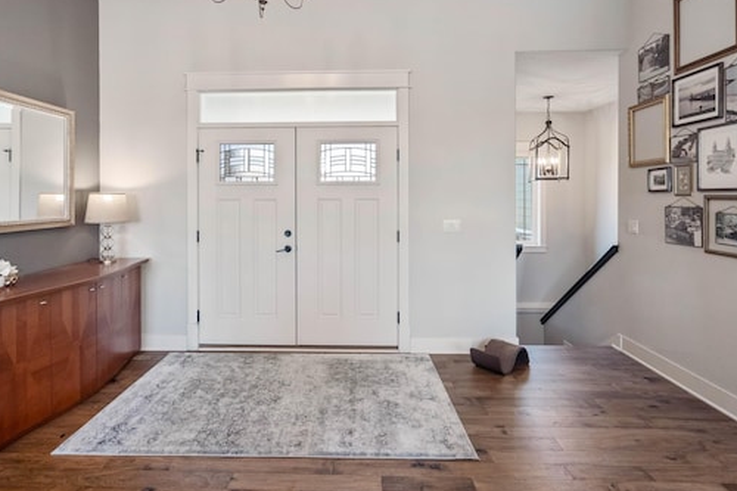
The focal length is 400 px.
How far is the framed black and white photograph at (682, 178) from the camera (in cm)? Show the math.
Opposite edges: (683, 164), (683, 196)
Actual size ~ 23.3 cm
Size in pixels = 196 - 164 = 32 px
Depth = focal length * actual size / size in pixels = 400 * 23.3 / 32 = 291.2 cm
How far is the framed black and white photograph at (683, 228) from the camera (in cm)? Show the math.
Opposite edges: (683, 204), (683, 246)
Actual size ~ 30.7 cm
Size in pixels = 246 - 204 = 42 px
Depth = focal length * actual size / size in pixels = 400 * 30.7 / 42 = 292.4 cm
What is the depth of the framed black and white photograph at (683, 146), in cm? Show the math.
Opposite edges: (683, 129), (683, 163)
Actual size ~ 25.1 cm
Size in pixels = 163 - 129 = 34 px
Depth = focal length * actual size / size in pixels = 400 * 25.1 / 34 = 295.3 cm
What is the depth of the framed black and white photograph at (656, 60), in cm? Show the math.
Opposite edges: (654, 35), (654, 77)
Actual size ~ 34.5 cm
Size in pixels = 77 - 35 = 42 px
Depth = focal length * actual size / size in pixels = 400 * 34.5 / 42 = 328.6 cm
